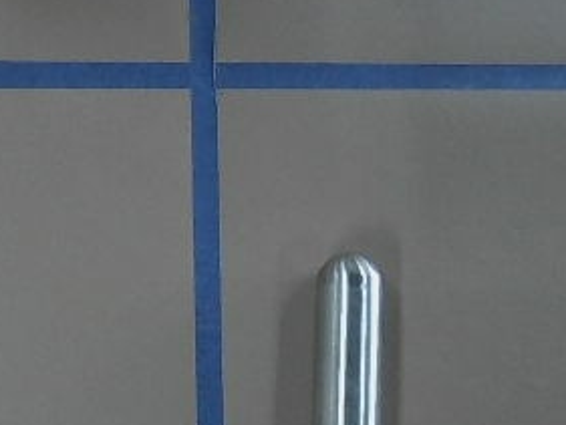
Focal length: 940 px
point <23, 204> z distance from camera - 0.33m.
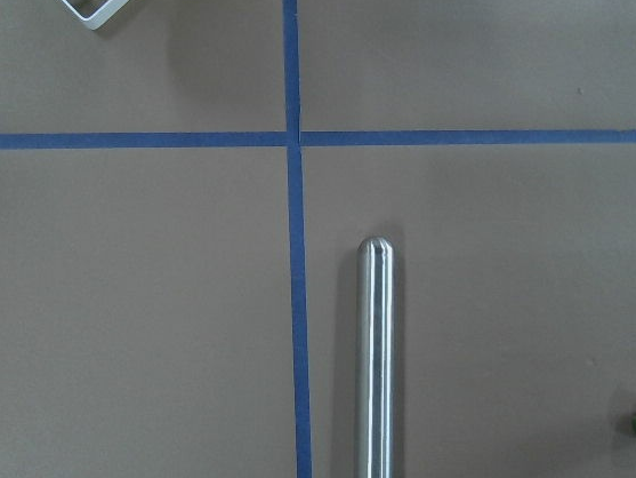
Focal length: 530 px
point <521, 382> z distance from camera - 0.37m.
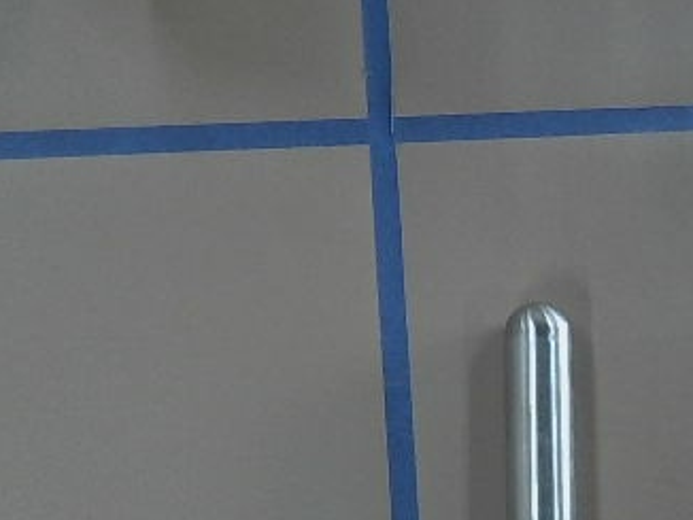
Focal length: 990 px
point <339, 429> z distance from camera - 0.35m.
